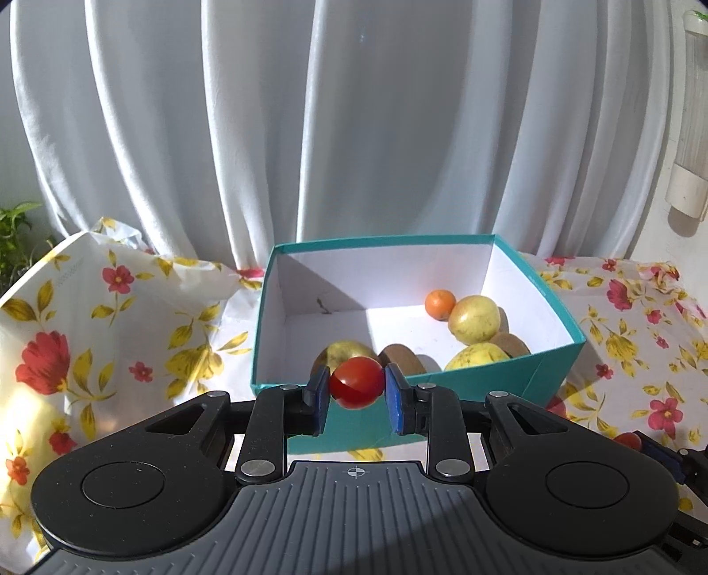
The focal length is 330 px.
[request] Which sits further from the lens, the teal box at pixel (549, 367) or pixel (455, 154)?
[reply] pixel (455, 154)
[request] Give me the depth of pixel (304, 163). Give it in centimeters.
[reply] 40.7 cm
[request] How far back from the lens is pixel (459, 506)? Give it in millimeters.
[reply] 50 mm
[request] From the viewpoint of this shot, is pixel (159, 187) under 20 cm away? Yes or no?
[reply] no
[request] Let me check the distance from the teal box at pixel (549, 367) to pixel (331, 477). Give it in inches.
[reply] 10.2 in
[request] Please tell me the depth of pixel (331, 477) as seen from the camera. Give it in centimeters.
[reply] 6.0 cm
